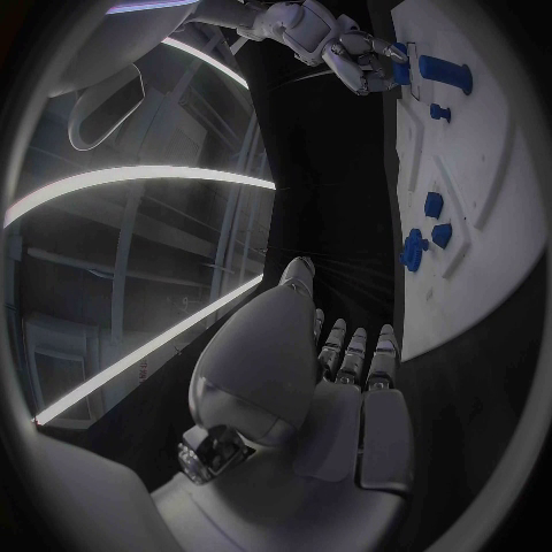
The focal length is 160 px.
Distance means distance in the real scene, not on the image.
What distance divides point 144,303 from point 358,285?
2.521 meters

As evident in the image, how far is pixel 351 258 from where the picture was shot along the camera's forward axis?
3.745ft

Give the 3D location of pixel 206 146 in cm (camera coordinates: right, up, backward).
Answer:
(-114.7, 168.7, -202.0)

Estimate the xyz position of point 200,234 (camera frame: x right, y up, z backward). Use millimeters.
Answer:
(-1167, 526, -2158)

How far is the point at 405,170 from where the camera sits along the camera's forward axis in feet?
0.689

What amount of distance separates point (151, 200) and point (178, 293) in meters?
1.142

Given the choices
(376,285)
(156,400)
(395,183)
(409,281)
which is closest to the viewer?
(409,281)

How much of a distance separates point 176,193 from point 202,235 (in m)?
0.642

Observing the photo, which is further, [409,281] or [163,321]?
[163,321]

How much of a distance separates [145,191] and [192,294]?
4.558 ft

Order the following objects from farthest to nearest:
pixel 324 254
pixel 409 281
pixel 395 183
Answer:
pixel 324 254 > pixel 395 183 > pixel 409 281

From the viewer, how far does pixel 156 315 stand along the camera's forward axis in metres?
1.854

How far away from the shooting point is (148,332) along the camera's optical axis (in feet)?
5.779

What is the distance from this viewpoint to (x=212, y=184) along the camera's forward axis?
2.121 metres

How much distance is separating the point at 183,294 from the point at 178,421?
188.7cm

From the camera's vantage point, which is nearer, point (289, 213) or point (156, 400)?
point (156, 400)

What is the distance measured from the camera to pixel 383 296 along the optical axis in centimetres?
90.7

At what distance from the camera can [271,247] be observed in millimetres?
1683

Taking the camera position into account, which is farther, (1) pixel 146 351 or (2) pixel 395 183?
(1) pixel 146 351

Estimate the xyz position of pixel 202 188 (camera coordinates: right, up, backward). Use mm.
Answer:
(-1121, 1074, -2037)

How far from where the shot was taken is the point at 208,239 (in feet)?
7.507

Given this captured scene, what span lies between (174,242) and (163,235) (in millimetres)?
167

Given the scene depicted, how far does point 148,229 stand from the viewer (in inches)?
59.60
